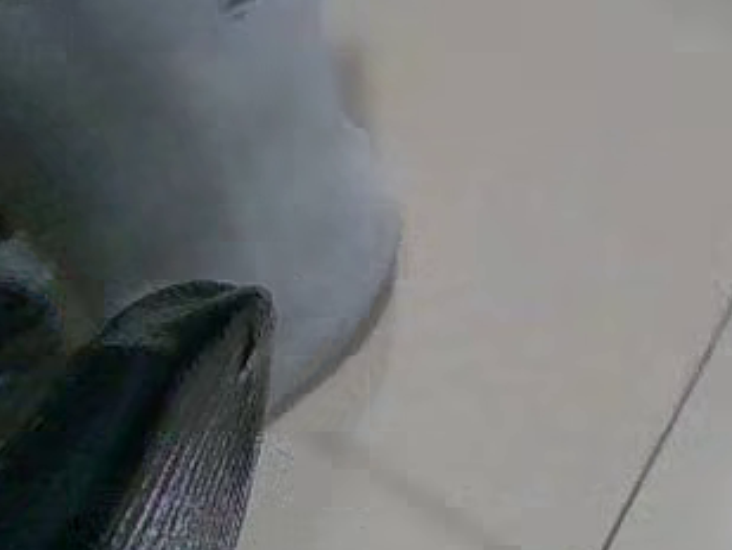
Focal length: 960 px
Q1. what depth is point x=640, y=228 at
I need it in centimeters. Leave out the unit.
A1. 78.0

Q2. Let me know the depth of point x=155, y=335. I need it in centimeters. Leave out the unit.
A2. 8.3

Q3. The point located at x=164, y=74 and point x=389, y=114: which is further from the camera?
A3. point x=389, y=114

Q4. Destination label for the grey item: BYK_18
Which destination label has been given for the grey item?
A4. BYK_18

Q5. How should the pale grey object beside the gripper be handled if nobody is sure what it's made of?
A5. Grip it gently and lift slowly

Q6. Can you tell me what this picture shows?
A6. A blurry close-up shows a dark ridged gripper finger next to a pale grey object with a curved edge, over a light beige surface with a thin dark line.

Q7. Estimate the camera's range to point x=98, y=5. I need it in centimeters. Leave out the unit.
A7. 43.5

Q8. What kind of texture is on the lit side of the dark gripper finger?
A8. Fine parallel ridges

